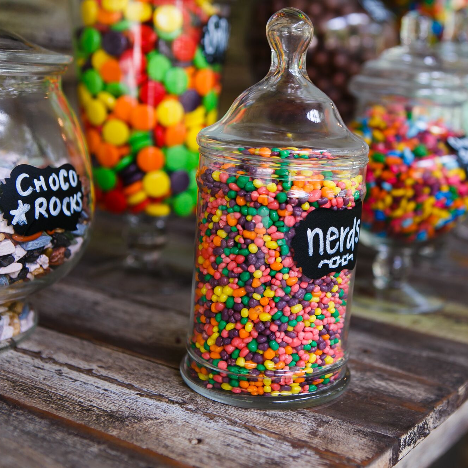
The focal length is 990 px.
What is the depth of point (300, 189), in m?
0.651
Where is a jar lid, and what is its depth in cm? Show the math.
Pixel: (285, 103)
Endpoints: (282, 147), (289, 8)
Apparent size = √((289 - 282)² + (147 - 8)²) = 139 px
Physical size ≈ 9.5 cm
Distance = focal length · physical size / apparent size = 990 · 9.5 / 139 = 67.7 cm
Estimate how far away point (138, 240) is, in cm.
95.6
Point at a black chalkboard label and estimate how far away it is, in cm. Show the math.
Pixel: (42, 199)
Endpoints: (0, 204), (82, 194)
Apparent size = √((82 - 0)² + (204 - 194)²) = 83 px
Physical size ≈ 5.8 cm
Distance = focal length · physical size / apparent size = 990 · 5.8 / 83 = 69.2 cm
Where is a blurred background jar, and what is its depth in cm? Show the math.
Pixel: (411, 162)
Endpoints: (405, 311), (417, 14)
Apparent size = √((417 - 405)² + (311 - 14)²) = 297 px
Physical size ≈ 26.8 cm
Distance = focal length · physical size / apparent size = 990 · 26.8 / 297 = 89.3 cm
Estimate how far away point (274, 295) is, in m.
0.656
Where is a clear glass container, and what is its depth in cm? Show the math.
Pixel: (276, 239)
Endpoints: (262, 404), (292, 8)
Apparent size = √((292 - 262)² + (404 - 8)²) = 397 px
Physical size ≈ 26.8 cm
Distance = focal length · physical size / apparent size = 990 · 26.8 / 397 = 66.8 cm
